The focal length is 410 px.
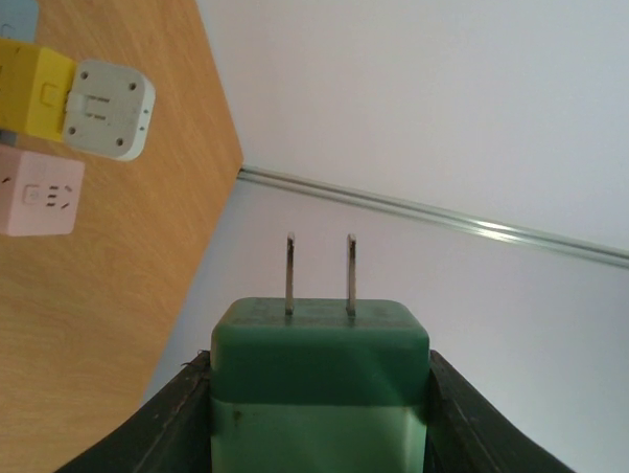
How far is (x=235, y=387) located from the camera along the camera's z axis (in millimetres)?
77

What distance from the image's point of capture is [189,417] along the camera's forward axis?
0.067m

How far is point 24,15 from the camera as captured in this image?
30.4 centimetres

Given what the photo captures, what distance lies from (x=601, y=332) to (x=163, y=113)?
2.894 feet

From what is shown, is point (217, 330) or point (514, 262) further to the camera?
point (514, 262)

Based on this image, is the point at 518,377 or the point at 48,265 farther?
the point at 518,377

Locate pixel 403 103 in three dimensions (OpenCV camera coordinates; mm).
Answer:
(141, -211, 640)

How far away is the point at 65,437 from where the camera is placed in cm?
52.3

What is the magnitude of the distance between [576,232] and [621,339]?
22.0cm

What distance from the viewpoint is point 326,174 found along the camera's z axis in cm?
88.5

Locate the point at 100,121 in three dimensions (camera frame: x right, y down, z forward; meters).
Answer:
(-0.150, -0.080, 0.283)

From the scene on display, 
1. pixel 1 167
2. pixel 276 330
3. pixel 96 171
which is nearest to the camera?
pixel 276 330

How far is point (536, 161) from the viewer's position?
2.212 feet

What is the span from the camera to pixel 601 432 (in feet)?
2.377

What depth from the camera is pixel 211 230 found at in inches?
32.69

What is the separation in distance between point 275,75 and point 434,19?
270 millimetres

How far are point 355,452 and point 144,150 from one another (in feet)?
1.778

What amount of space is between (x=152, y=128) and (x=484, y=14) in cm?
44.2

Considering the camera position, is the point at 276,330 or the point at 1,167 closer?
the point at 276,330

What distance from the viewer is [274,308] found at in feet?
0.287

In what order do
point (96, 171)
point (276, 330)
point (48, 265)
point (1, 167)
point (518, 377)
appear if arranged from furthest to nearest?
point (518, 377), point (96, 171), point (48, 265), point (1, 167), point (276, 330)

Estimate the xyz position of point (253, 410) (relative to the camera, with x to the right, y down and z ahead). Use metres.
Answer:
(-0.011, 0.031, 0.073)

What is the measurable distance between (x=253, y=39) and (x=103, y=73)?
1.248ft
